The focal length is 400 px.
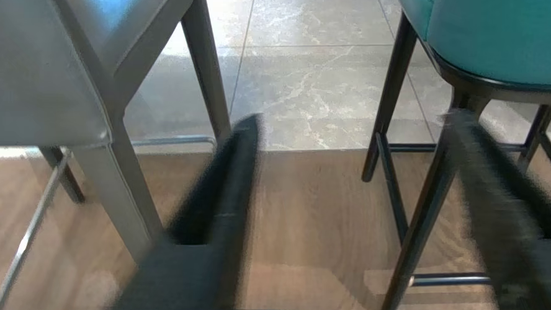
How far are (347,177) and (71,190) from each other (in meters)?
0.688

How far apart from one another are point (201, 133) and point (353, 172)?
1.528ft

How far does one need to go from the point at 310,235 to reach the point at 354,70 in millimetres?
724

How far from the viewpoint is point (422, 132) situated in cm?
115.5

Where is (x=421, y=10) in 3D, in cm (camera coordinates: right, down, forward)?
(17.1, -17.0, 44.3)

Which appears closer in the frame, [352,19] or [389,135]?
[389,135]

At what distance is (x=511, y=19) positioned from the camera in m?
0.330

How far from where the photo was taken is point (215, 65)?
0.807 m

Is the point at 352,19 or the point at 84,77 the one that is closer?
the point at 84,77

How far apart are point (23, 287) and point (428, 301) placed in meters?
0.839

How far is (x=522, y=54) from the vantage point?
351 millimetres

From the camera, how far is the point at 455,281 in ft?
2.218

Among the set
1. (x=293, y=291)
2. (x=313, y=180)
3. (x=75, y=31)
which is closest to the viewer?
(x=75, y=31)

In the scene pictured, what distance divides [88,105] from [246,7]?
164.5 centimetres

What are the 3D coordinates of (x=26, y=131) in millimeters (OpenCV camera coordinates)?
(-211, -21, 365)

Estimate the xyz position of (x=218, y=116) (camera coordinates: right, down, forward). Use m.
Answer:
(-0.120, -0.084, 0.882)

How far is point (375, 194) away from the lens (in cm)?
100.2

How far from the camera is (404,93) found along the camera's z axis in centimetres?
130.6

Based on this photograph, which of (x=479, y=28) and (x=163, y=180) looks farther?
(x=163, y=180)

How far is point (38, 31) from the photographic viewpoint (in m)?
0.304

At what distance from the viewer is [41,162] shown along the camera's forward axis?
3.833 feet

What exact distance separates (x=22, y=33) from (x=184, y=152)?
0.864 metres

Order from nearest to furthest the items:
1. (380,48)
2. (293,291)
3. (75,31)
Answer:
1. (75,31)
2. (293,291)
3. (380,48)
